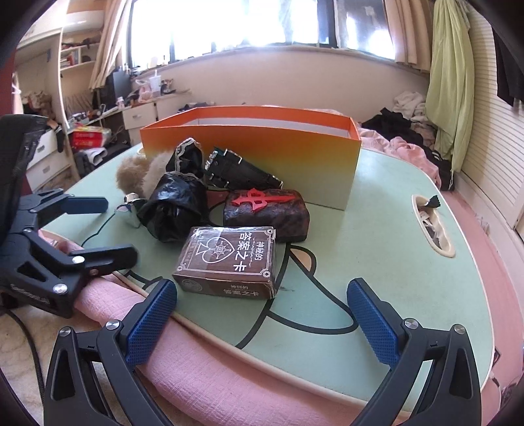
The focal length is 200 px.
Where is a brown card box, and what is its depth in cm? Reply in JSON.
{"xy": [229, 262], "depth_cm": 12.0}
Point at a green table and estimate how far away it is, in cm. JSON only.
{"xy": [393, 229], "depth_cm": 16.8}
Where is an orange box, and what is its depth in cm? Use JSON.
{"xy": [262, 147], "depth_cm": 18.1}
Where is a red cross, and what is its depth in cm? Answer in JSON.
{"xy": [255, 200], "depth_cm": 16.1}
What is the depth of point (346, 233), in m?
0.171
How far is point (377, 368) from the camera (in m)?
0.078
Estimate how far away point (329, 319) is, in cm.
11.1
